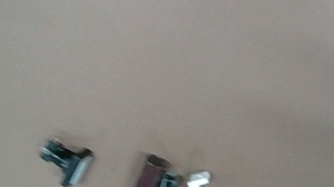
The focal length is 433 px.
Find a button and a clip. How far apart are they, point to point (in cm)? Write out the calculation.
Button: pixel (151, 177), depth ≈ 58.6 cm
Clip: pixel (68, 161), depth ≈ 59.1 cm
Difference in the image plane ≈ 11.7 cm
Depth difference = 59.1 - 58.6 = 0.5 cm
Distance = sqrt(difference in the image plane^2 + depth difference^2) = sqrt(11.7^2 + 0.5^2) = 11.7 cm
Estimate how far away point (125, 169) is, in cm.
61.2
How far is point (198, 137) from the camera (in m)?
0.598
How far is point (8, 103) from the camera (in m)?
0.603
